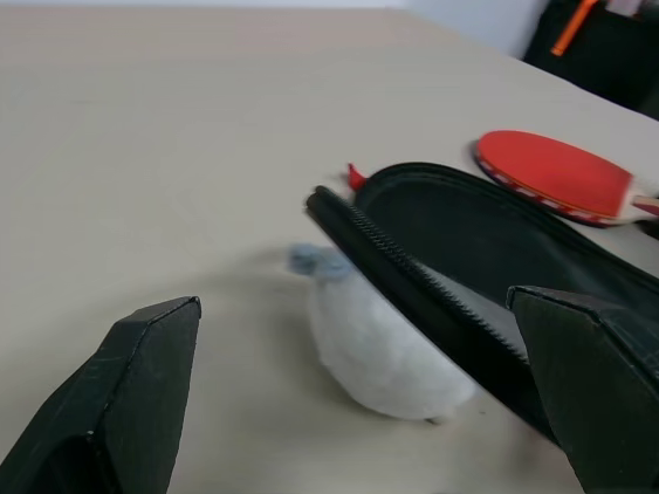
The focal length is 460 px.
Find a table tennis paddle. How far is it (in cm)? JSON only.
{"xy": [618, 200], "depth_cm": 38.8}
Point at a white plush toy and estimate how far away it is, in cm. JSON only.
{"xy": [392, 370], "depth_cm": 16.1}
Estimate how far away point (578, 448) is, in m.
0.078
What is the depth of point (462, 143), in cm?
44.8
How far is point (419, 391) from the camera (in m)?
0.164
